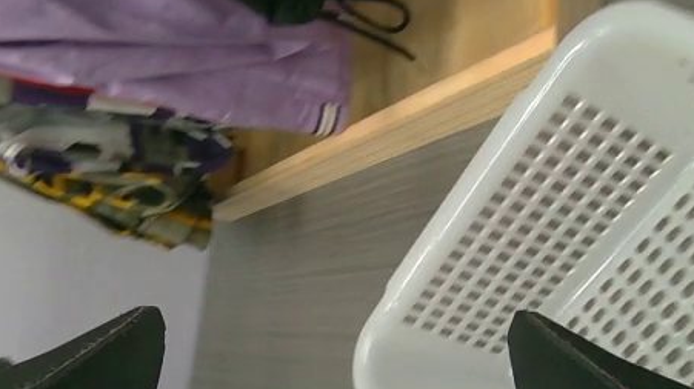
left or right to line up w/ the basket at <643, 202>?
Hmm, right.
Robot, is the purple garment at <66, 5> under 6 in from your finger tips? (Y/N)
N
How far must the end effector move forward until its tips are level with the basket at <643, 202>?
That'd be 162 mm.
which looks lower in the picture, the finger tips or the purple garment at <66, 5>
In the picture, the finger tips appear lower than the purple garment at <66, 5>.
